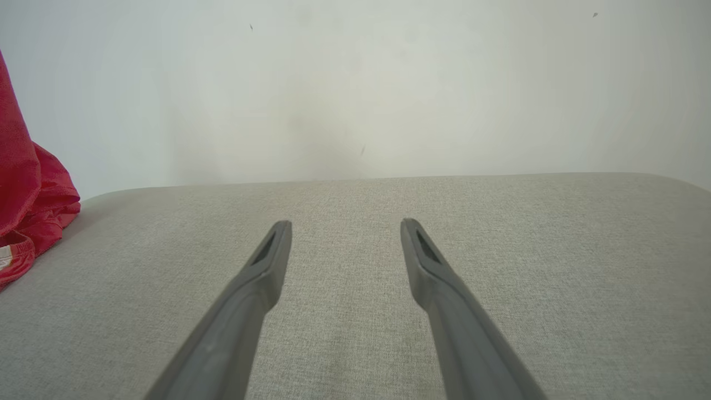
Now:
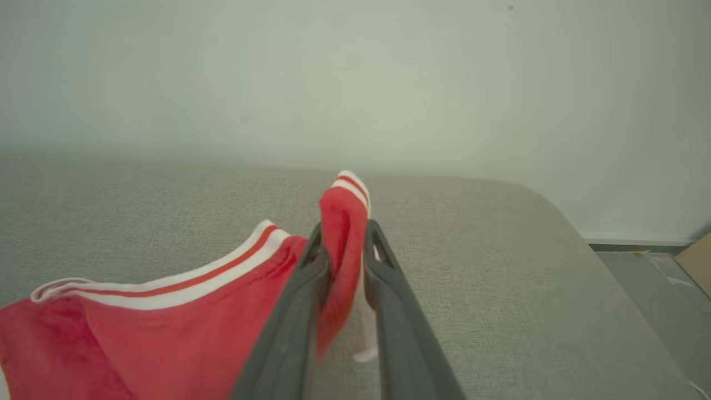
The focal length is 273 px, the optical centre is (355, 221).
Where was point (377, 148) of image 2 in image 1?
[480, 162]
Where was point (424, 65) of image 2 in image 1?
[520, 79]
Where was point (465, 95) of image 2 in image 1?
[566, 100]
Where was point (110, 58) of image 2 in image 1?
[273, 114]
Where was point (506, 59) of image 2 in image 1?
[604, 60]
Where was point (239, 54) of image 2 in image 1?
[362, 97]
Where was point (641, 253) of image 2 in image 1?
out of view
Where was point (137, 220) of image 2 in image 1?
[299, 202]
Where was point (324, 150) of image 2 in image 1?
[429, 169]
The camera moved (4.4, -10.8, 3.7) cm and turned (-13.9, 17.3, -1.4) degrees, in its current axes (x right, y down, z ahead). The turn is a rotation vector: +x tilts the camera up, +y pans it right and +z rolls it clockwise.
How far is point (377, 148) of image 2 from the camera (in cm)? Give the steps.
Same point in image 1: (480, 162)
Lens distortion: small
Corrected for the turn = (480, 162) rotated by (13.9, -17.3, 1.4) degrees = (398, 98)
Shift in y = 98 − 148 = -50 px
Pixels from centre = 98 − 221 = -123 px
Depth = (focal length × move down − pixels from centre × move ahead) / shift = (273 × (-10.8) − (-123) × 3.7) / (-50) = (-2948.4 − (-455.1)) / (-50) = -2493.3 / (-50) = 49.9 cm
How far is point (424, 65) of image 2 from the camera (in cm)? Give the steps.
Same point in image 1: (520, 79)
Lens distortion: small
Corrected for the turn = (520, 79) rotated by (13.9, -17.3, 1.4) degrees = (443, 12)
Shift in y = 12 − 65 = -53 px
Pixels from centre = 12 − 221 = -209 px
Depth = (focal length × move down − pixels from centre × move ahead) / shift = (273 × (-10.8) − (-209) × 3.7) / (-53) = (-2948.4 − (-773.3)) / (-53) = -2175.1 / (-53) = 41.0 cm
